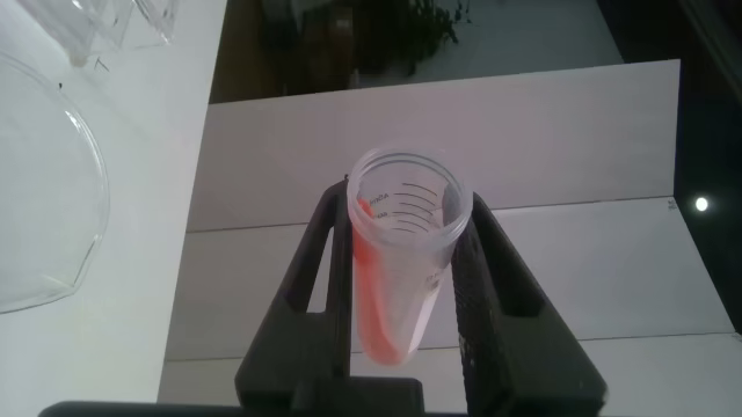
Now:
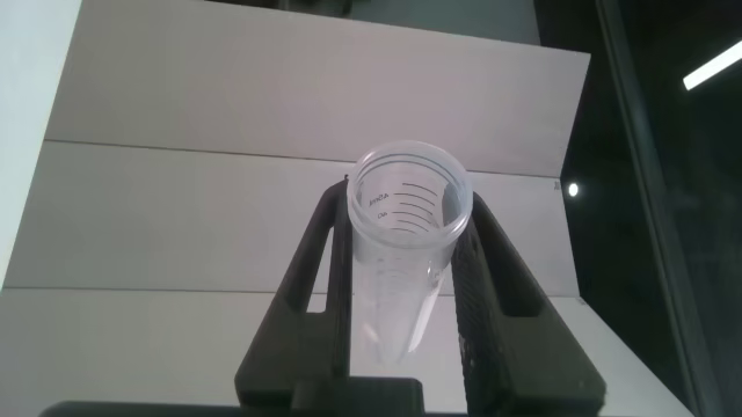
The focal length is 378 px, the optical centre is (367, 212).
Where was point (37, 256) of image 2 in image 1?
[176, 331]
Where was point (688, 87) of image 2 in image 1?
out of view
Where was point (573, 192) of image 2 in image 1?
[701, 208]
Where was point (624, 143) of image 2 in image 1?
out of view
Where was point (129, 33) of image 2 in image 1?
[233, 134]
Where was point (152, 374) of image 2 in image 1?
out of view
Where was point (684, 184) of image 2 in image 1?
out of view
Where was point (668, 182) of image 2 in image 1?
out of view
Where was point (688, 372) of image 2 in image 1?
out of view
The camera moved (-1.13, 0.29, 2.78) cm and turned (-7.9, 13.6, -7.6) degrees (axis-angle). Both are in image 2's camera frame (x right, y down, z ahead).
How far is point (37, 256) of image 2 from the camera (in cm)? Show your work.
Same point in image 1: (176, 331)
Lens distortion: small
Without the rotation = (176, 331) rotated by (7.9, -13.6, 7.6) degrees = (41, 255)
Disparity in x = 41 - 37 = 4 px, too small to triangulate
Depth ≈ 90.2 cm
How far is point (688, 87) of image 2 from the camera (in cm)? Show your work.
Same point in image 1: out of view, so can't triangulate
Depth ≈ 271.8 cm
